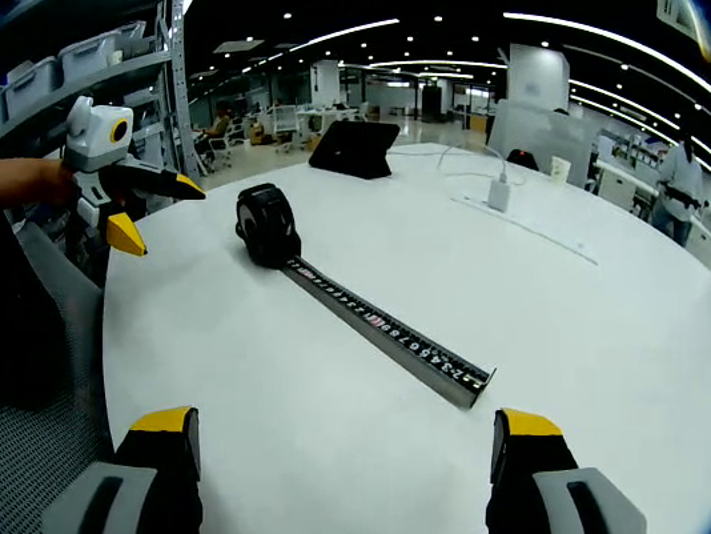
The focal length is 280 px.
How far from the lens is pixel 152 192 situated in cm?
26.5

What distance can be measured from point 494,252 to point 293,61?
6.27m

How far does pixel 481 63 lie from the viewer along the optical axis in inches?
163.00

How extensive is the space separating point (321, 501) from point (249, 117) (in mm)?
5802

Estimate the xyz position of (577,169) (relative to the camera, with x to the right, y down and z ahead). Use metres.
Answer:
(0.831, -0.368, 0.767)

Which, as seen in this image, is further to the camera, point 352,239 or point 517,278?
point 352,239

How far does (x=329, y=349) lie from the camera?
215 millimetres

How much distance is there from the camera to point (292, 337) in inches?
8.87

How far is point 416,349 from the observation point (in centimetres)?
19.9

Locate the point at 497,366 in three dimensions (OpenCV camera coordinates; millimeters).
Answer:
(113, 78, 194)

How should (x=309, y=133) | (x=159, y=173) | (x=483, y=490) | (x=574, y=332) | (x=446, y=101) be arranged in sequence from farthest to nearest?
(x=446, y=101), (x=309, y=133), (x=159, y=173), (x=574, y=332), (x=483, y=490)

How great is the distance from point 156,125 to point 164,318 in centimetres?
104.3

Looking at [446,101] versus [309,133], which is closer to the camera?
[309,133]

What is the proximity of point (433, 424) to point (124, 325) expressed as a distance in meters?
0.32

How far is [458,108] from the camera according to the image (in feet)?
16.00

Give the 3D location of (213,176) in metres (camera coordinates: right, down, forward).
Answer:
(-1.871, -1.217, 3.275)

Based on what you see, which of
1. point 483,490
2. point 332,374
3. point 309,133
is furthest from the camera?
point 309,133

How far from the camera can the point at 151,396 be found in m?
0.16

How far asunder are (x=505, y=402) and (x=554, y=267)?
23.9 centimetres

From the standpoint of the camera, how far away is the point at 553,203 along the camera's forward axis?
528 mm

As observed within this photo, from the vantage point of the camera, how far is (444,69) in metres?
4.64

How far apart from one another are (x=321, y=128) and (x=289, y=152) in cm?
88.3

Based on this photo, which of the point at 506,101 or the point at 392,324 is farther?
the point at 506,101
